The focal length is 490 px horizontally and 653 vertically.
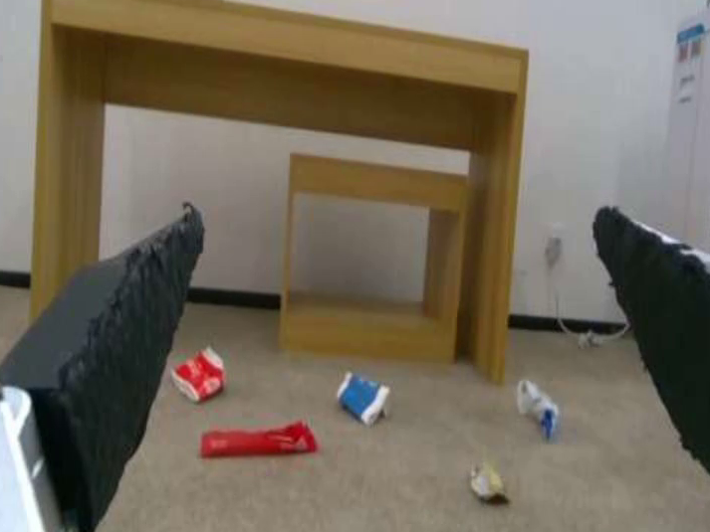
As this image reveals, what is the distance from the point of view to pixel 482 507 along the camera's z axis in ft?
3.015

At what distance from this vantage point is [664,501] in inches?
39.29

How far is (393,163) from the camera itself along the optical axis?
6.838 ft

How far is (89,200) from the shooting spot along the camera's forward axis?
62.20 inches

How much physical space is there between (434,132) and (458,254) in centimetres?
38.2

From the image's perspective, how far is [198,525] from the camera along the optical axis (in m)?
0.795

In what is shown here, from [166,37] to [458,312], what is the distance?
3.922 feet

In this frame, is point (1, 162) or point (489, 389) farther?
point (1, 162)

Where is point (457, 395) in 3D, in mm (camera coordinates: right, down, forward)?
(293, 275, 1385)

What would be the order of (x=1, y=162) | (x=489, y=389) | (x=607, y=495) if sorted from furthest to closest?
(x=1, y=162)
(x=489, y=389)
(x=607, y=495)

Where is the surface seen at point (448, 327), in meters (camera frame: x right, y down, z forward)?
(0.319, 0.155, 1.642)

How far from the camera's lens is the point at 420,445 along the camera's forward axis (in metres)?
1.101

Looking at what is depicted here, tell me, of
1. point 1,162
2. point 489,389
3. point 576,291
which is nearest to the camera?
point 489,389

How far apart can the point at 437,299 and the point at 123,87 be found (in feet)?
4.047

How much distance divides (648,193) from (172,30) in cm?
210.8

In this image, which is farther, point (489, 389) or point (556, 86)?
point (556, 86)

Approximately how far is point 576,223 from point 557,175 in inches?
7.58

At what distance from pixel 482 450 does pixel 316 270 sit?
106.5 cm

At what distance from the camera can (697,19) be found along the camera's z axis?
5.585 feet

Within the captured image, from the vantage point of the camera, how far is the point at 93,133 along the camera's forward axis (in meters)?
1.574

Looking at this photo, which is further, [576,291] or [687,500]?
[576,291]

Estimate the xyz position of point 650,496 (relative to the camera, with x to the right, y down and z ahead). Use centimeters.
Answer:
(62.3, 36.4, 101.6)

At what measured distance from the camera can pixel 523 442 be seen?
1168 millimetres
